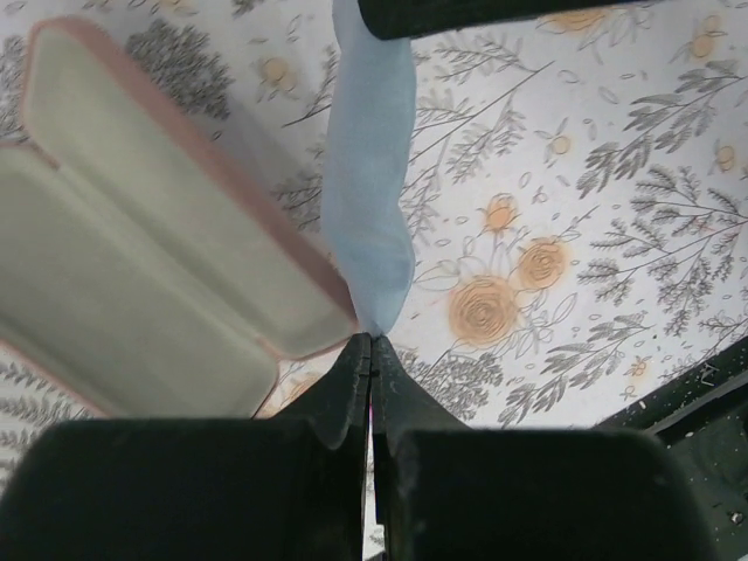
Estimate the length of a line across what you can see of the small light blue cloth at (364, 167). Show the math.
Physical span ≈ 2.6 cm
Edges: (324, 167), (407, 168)
Apparent span = sqrt((407 - 324)^2 + (168 - 167)^2) = 83 px
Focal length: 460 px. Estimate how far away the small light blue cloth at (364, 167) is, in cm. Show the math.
Distance = focal length * physical span / apparent span = 460 * 2.6 / 83 = 14.4 cm
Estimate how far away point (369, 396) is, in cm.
9.5
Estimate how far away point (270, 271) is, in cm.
23.6
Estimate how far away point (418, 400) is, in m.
0.089
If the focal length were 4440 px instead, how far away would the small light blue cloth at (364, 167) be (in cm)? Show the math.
Distance = focal length * physical span / apparent span = 4440 * 2.6 / 83 = 139.1 cm
